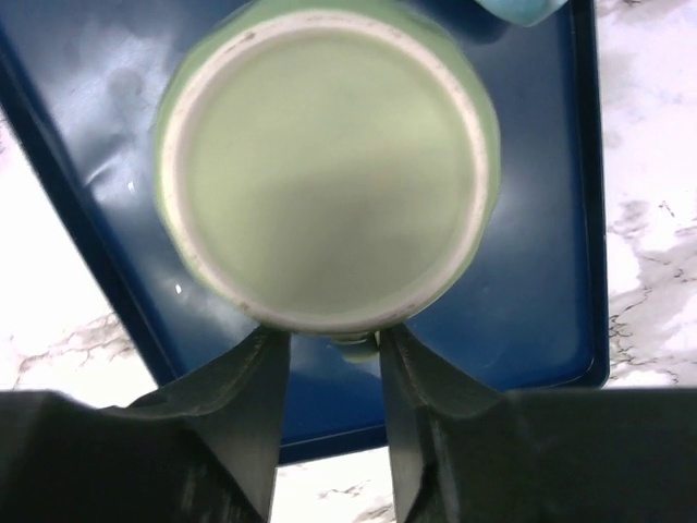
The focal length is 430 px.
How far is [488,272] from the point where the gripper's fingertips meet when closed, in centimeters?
8.6

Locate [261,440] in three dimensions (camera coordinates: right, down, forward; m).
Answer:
(-0.020, 0.040, 0.097)

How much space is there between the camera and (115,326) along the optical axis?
0.21 metres

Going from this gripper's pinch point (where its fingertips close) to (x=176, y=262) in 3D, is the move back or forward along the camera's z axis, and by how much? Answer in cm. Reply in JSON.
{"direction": "forward", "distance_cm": 4.4}

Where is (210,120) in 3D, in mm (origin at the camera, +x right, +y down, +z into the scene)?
(-33, -34, 100)

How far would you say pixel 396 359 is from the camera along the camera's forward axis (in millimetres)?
99

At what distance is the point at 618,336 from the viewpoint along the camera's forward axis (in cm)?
21.5

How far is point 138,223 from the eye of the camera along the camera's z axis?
0.19 metres

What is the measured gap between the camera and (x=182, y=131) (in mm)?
99

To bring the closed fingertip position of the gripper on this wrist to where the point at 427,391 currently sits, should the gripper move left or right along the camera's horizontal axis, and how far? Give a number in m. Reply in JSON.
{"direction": "right", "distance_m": 0.020}

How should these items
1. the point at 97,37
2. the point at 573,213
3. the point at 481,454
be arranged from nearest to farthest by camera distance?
1. the point at 481,454
2. the point at 97,37
3. the point at 573,213

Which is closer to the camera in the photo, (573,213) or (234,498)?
(234,498)

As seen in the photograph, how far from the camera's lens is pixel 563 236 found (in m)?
0.19

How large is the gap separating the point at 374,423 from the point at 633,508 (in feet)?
0.70

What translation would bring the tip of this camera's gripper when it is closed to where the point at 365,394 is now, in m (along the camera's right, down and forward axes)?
(0.013, 0.049, 0.075)

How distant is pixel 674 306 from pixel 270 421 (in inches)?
8.18

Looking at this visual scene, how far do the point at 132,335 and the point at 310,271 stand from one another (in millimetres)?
128

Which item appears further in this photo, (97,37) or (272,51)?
(97,37)

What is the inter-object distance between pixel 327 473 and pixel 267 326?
0.17 metres

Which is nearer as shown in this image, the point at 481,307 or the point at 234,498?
the point at 234,498

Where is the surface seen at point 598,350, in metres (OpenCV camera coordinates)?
(0.123, 0.043, 0.210)

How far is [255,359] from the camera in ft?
0.32

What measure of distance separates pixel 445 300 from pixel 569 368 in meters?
0.08

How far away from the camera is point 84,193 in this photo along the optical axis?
0.589 ft

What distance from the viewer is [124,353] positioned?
0.21 meters

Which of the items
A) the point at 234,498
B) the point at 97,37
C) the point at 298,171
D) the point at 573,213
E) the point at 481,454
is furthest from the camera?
the point at 573,213

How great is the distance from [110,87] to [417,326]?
0.17 meters
